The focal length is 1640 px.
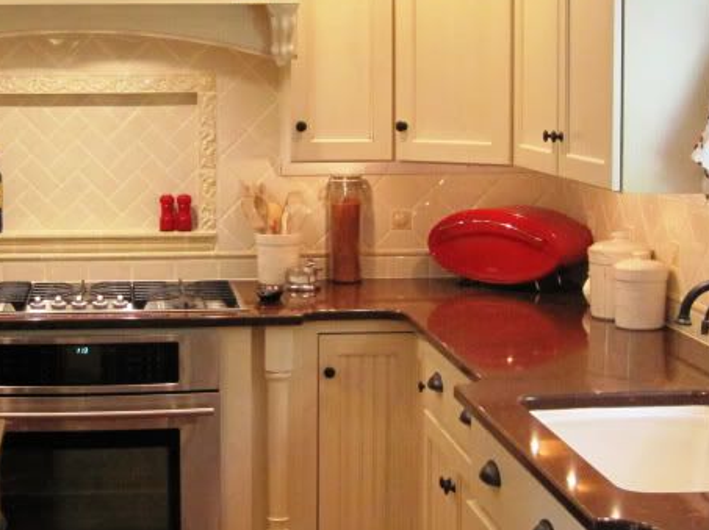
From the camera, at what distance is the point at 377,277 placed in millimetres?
5056

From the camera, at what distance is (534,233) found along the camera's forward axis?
4665 mm

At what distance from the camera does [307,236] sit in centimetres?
503

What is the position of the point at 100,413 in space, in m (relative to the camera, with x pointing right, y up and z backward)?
(-0.68, -0.40, -4.41)

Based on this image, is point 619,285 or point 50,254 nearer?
point 619,285

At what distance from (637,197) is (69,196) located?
1707mm

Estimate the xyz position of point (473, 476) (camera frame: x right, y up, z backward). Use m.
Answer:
(0.26, -0.45, -3.55)

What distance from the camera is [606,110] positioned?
3.77 meters

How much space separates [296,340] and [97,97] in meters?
1.02

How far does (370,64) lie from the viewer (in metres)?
4.69

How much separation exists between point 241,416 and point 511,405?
145 centimetres

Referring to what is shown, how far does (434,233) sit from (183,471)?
103 centimetres

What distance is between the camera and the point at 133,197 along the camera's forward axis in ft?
16.4

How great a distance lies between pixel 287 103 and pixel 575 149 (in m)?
1.01

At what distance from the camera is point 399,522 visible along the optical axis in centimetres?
463

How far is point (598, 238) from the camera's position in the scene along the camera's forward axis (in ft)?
15.8

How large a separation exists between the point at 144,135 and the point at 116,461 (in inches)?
41.3

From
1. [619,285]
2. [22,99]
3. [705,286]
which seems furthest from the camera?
[22,99]

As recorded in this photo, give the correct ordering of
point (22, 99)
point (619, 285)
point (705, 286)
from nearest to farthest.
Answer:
point (705, 286) → point (619, 285) → point (22, 99)

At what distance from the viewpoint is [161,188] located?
500 centimetres

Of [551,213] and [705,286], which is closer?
[705,286]

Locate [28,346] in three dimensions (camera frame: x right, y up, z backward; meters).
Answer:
(-0.87, -0.22, -4.39)
